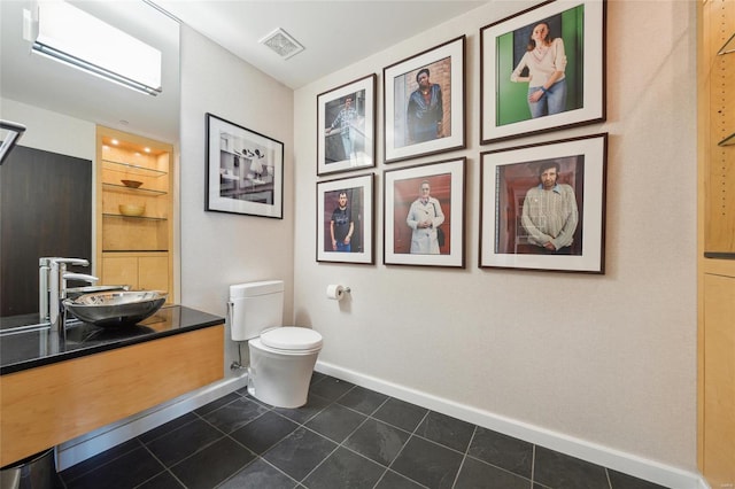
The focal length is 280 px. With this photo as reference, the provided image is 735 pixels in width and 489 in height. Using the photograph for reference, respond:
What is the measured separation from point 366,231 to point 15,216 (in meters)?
1.77

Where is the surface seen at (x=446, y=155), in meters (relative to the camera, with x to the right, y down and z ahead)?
(0.51, -0.58, 1.81)

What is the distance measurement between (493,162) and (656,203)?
748 mm

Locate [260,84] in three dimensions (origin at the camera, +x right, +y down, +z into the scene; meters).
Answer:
(-0.88, -1.31, 2.28)

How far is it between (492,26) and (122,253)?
2445mm

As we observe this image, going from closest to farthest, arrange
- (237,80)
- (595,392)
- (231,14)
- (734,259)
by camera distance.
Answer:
(734,259), (595,392), (231,14), (237,80)

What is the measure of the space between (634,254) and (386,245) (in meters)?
1.34

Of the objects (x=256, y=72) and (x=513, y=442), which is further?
(x=256, y=72)

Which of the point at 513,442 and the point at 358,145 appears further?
the point at 358,145

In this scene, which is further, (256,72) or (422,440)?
(256,72)

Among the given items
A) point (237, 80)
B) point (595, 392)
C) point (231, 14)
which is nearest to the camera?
point (595, 392)

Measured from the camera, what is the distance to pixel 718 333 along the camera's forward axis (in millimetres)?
1091

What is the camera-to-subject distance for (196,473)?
4.34ft

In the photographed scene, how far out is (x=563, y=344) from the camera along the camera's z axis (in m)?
1.48

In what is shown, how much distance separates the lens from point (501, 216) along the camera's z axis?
162 cm

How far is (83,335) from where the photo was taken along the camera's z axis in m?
1.14

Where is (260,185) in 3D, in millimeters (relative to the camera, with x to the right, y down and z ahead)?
(-868, -478, 2256)

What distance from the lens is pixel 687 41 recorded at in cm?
123

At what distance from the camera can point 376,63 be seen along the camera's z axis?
209cm

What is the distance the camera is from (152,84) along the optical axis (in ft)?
5.62

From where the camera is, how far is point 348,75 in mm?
2230

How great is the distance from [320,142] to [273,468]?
86.5 inches

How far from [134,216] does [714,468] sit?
2.93 m
